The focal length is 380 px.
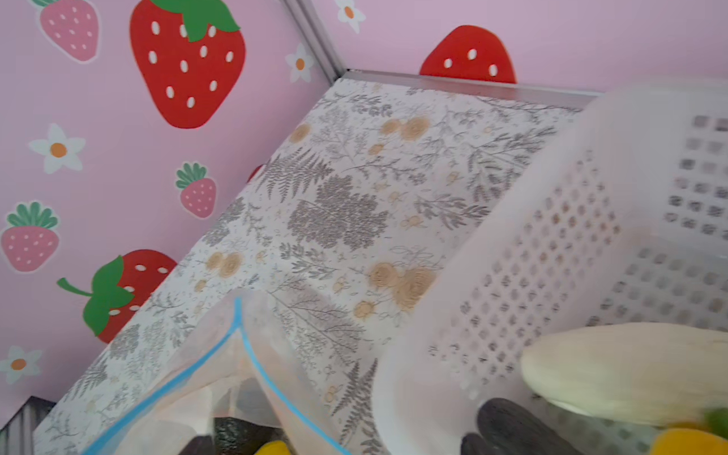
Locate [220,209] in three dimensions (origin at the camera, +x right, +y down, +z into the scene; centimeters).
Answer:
(-26.3, -3.0, 67.5)

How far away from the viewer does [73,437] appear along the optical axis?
46.8 centimetres

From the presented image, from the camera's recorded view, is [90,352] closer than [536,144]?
No

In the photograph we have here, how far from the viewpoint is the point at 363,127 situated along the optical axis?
1.839 ft

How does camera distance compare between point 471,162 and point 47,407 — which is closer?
point 471,162

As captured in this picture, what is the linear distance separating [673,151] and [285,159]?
48.0 centimetres

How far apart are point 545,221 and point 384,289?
0.561 ft

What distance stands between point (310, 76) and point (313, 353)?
51.0cm

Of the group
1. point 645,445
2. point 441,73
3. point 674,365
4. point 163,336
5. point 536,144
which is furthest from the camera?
point 441,73

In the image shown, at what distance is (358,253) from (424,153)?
0.14 meters

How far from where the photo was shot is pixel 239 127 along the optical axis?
0.65m

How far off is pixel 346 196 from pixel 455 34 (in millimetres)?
235

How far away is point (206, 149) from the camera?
24.63 inches

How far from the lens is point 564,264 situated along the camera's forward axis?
0.28 meters

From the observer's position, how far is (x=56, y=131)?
48.6cm

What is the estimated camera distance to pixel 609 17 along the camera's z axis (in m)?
0.37

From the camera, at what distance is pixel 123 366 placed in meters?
0.50

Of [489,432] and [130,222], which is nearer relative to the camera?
[489,432]

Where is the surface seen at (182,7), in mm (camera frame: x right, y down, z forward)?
(-265, -299, 543)

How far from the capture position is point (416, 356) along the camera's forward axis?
229mm

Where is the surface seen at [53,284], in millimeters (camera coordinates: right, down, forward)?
(-467, 81, 535)

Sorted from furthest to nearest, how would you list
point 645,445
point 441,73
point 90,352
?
point 90,352, point 441,73, point 645,445

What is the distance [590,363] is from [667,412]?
4.0 centimetres
